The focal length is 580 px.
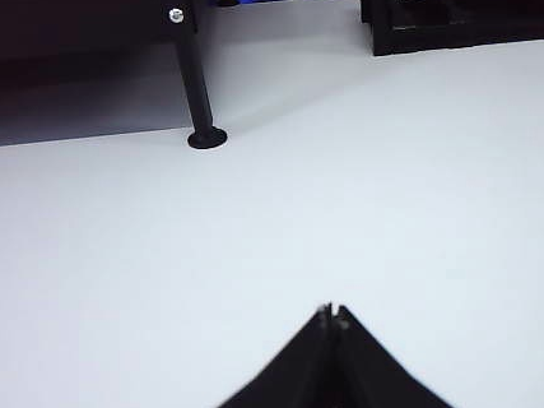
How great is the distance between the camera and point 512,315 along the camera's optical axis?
10.00 inches

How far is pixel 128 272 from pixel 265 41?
0.349 meters

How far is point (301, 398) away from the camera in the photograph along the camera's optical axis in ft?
0.288

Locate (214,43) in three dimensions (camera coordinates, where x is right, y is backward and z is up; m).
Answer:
(-0.058, -0.602, 0.163)

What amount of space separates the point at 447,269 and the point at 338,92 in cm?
23.2

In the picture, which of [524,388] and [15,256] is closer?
[524,388]

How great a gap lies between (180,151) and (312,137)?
3.75 inches

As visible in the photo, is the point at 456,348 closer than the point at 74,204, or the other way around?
the point at 456,348

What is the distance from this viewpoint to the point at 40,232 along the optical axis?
0.359 m

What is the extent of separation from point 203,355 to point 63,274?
0.344 ft

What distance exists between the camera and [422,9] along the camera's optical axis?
0.572 m

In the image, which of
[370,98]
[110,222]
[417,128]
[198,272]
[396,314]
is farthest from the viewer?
[370,98]

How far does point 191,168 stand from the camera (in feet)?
1.313

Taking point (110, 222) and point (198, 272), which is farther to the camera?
point (110, 222)

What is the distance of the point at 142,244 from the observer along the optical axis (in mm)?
338

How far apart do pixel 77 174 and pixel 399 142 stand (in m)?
0.222

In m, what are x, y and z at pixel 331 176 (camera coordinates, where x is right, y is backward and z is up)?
(0.039, -0.371, 0.018)

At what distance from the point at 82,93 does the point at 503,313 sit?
1.353 ft

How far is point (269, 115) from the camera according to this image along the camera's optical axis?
455 millimetres

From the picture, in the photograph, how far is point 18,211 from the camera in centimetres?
38.3

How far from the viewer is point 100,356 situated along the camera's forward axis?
0.889ft

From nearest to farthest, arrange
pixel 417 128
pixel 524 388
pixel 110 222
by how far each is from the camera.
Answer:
pixel 524 388 → pixel 110 222 → pixel 417 128

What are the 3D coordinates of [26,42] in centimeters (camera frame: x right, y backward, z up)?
(-14.7, -36.9, 9.7)
